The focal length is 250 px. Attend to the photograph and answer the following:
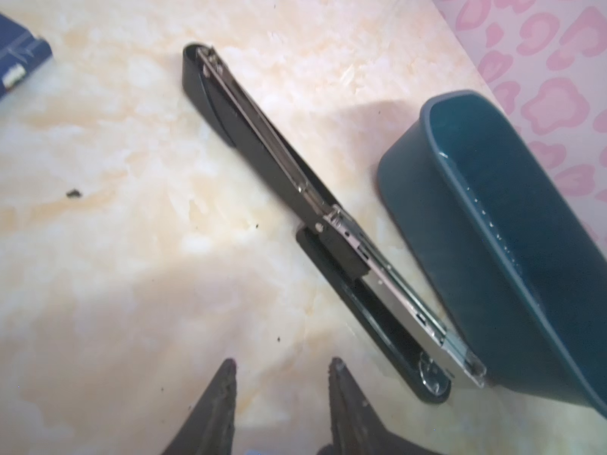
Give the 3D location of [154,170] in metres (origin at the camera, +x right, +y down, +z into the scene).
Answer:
(-0.093, -0.033, 0.151)

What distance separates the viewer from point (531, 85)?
52.0 centimetres

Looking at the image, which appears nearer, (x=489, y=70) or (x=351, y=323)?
(x=351, y=323)

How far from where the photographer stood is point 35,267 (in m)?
0.108

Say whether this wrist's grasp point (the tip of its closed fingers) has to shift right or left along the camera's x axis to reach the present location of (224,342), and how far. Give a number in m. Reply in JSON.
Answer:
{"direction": "left", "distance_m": 0.035}

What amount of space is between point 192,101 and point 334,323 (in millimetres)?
180

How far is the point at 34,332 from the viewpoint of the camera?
0.101 m

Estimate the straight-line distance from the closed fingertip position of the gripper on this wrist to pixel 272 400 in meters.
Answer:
0.061

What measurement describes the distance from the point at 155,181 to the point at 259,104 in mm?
110

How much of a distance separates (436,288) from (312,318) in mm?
132

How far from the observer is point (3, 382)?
9.2cm

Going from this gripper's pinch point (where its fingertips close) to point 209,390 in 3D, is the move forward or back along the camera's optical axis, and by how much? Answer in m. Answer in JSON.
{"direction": "back", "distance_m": 0.019}

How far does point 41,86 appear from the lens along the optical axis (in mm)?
134

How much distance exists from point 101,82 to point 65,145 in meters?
0.050

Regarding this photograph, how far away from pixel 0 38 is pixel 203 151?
0.380 ft

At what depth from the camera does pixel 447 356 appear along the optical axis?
170 millimetres

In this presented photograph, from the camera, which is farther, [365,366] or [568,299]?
[568,299]

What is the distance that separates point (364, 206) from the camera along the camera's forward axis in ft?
0.760

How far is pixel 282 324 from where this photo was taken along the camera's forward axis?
0.517ft

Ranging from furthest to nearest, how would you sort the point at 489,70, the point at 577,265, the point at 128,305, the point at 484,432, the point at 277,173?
the point at 489,70 > the point at 577,265 > the point at 484,432 > the point at 277,173 > the point at 128,305

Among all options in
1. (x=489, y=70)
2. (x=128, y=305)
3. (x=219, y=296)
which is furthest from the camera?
(x=489, y=70)

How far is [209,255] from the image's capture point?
0.150m

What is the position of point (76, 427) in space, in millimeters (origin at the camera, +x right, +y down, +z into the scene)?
(-95, 79, 98)

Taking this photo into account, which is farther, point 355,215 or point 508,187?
point 508,187

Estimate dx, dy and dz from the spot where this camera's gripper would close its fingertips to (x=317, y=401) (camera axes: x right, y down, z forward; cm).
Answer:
(1.7, 4.6, 5.9)

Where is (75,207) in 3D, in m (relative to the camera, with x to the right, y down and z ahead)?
(-0.120, -0.010, 0.123)

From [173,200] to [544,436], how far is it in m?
0.352
